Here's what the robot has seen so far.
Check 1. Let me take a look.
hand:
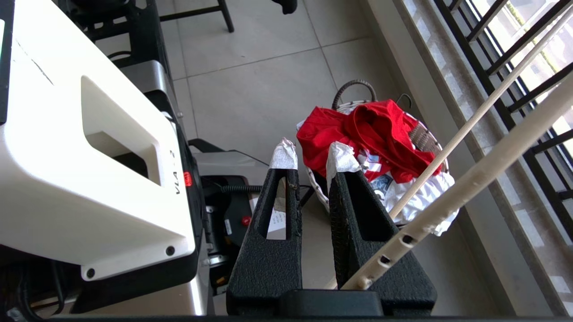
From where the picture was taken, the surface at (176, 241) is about 0.357 metres away.
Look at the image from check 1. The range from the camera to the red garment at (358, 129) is 0.752 metres.
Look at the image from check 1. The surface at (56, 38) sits 0.215 metres from the camera.
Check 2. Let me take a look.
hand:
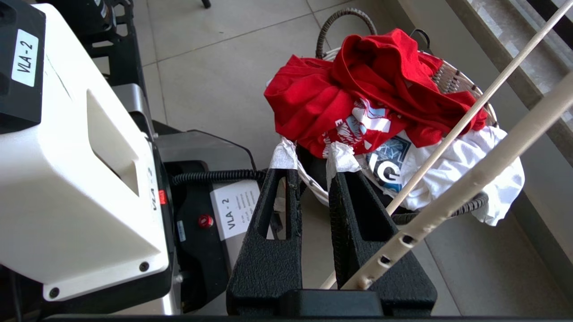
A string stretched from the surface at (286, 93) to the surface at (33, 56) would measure 0.357 metres.
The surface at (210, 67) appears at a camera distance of 1.048 metres.
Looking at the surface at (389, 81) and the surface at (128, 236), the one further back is the surface at (389, 81).
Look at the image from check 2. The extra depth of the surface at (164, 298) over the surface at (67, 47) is 0.198 metres.
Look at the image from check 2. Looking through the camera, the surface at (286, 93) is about 0.504 metres away.
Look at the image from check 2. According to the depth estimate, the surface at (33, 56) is 0.192 metres from the camera.
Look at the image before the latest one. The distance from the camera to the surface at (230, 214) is 0.831 metres.
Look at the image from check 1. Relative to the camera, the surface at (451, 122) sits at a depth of 0.929 metres.
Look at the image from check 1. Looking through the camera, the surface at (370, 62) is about 1.277 metres away.
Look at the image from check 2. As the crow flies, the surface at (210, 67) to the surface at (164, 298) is 0.822 metres.
